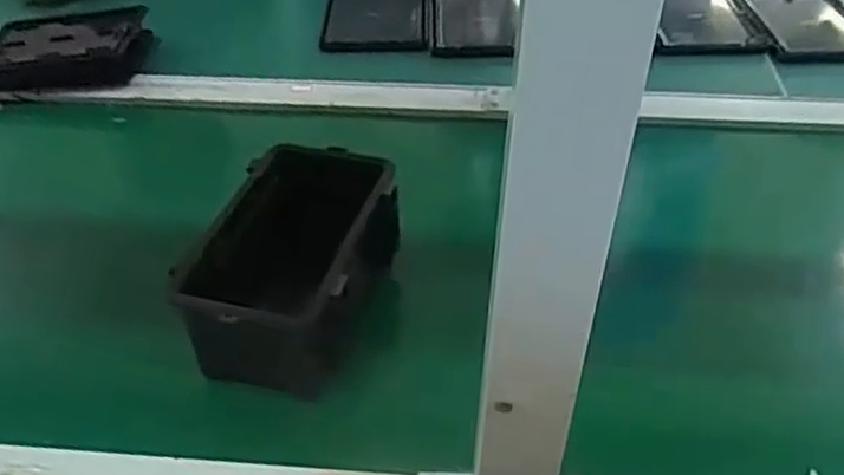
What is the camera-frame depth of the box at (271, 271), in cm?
55.1
